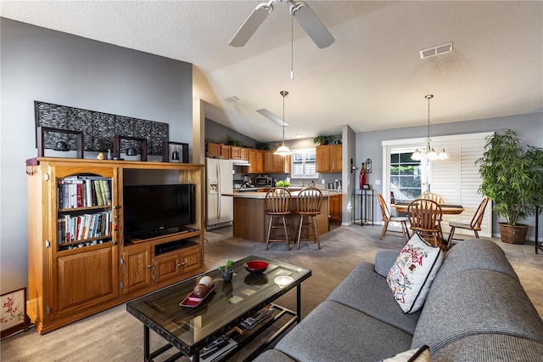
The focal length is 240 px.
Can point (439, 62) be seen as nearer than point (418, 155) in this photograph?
Yes

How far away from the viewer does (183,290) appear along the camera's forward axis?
1.72 meters

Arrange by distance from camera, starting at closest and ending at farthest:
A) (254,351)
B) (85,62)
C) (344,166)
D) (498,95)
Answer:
(254,351) → (85,62) → (498,95) → (344,166)

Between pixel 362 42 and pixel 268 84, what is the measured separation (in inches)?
65.2

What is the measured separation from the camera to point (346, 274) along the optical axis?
10.2 ft

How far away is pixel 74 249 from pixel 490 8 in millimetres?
4673

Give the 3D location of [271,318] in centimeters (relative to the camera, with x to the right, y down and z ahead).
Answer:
(0, 110, 196)

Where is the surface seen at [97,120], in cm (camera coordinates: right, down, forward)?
(-193, -67, 269)

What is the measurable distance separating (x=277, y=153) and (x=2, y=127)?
136 inches

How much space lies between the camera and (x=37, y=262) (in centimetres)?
202

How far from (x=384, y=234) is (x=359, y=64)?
10.9ft

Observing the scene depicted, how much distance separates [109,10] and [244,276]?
9.06ft

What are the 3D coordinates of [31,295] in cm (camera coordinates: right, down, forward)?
(-216, 103, 220)

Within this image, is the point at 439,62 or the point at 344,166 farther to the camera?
the point at 344,166

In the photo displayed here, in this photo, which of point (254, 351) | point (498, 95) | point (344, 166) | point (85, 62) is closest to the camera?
point (254, 351)

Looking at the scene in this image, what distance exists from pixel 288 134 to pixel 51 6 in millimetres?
5504

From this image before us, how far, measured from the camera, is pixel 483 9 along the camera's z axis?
8.39ft

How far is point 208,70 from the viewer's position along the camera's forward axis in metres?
3.94

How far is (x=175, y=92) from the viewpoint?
11.2ft

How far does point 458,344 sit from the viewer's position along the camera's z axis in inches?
29.6

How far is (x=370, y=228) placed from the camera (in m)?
5.82

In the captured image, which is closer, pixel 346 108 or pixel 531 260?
pixel 531 260

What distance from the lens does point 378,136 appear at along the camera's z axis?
20.3 feet
